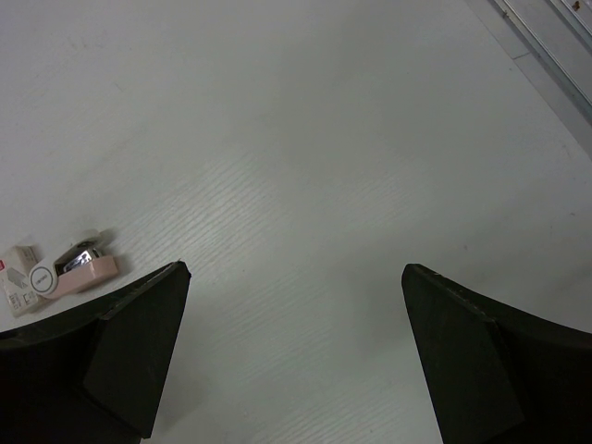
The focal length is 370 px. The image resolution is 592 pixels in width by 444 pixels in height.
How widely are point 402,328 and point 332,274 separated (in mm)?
63

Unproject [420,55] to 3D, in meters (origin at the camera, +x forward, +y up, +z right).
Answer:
(0.263, 0.120, 0.093)

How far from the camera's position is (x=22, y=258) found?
1.013 ft

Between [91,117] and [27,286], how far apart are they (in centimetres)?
15.4

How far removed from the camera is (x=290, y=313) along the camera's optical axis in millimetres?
275

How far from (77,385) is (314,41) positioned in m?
0.274

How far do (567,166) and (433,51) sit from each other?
0.121 meters

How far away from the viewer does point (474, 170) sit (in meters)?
0.253

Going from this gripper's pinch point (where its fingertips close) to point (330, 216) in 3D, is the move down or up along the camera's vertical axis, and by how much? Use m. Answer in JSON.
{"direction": "up", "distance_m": 0.023}

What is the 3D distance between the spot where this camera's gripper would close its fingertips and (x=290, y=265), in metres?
0.128

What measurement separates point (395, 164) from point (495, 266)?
0.323 feet

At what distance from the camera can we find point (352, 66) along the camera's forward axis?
0.895 feet

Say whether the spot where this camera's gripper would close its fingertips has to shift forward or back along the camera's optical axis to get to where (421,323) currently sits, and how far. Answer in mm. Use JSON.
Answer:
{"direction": "back", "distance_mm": 22}

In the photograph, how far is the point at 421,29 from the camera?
0.866 feet

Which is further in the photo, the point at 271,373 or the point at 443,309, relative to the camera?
the point at 271,373

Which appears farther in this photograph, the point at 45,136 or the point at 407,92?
the point at 45,136

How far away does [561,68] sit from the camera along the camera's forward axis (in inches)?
9.80

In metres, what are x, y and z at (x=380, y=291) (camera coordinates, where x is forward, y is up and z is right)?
(0.263, -0.052, 0.063)

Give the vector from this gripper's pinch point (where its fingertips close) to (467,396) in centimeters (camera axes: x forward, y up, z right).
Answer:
(-5.6, -2.5, 4.5)

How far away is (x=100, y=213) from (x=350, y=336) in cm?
23.0

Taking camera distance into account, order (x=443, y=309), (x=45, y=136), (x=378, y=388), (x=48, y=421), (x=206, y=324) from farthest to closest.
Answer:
1. (x=45, y=136)
2. (x=206, y=324)
3. (x=378, y=388)
4. (x=443, y=309)
5. (x=48, y=421)

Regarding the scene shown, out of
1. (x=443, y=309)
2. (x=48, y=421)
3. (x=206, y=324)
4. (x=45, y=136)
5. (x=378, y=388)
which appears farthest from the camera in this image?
(x=45, y=136)

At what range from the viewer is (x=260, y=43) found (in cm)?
28.8

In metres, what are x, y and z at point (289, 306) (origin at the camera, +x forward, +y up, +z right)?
(0.276, -0.065, -0.003)

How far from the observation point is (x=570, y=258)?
0.239 m

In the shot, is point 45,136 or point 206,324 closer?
point 206,324

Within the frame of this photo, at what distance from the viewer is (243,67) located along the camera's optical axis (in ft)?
0.949
